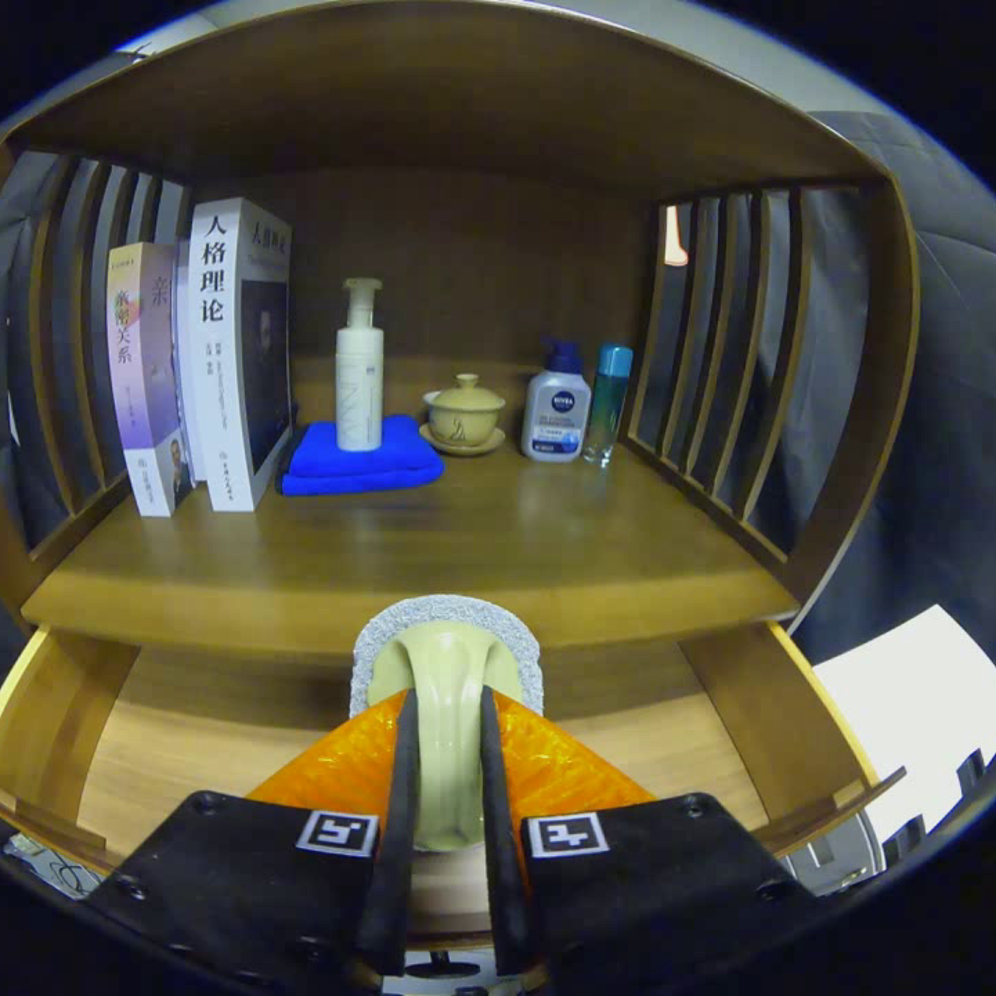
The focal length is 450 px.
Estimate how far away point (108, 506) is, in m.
0.297
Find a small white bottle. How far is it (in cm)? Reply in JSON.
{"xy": [556, 406], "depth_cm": 42.0}
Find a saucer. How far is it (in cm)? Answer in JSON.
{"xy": [480, 448], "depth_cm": 44.3}
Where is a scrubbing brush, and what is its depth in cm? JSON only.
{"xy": [447, 664], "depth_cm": 14.6}
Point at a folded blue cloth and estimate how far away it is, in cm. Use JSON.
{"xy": [363, 464], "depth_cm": 36.6}
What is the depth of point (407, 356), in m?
0.466
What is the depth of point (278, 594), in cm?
24.5
